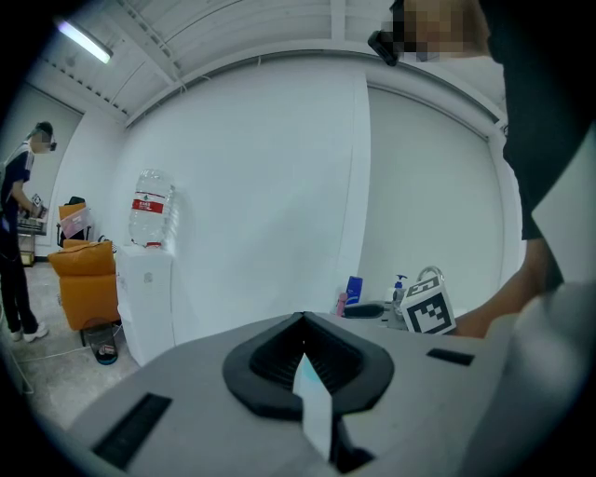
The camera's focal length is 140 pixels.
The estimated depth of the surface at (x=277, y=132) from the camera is 26.4 inches.
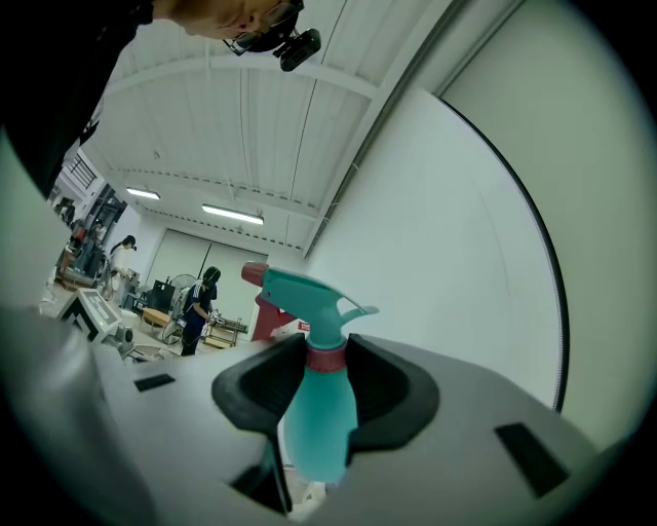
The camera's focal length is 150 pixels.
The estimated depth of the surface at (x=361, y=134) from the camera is 45.5 inches.
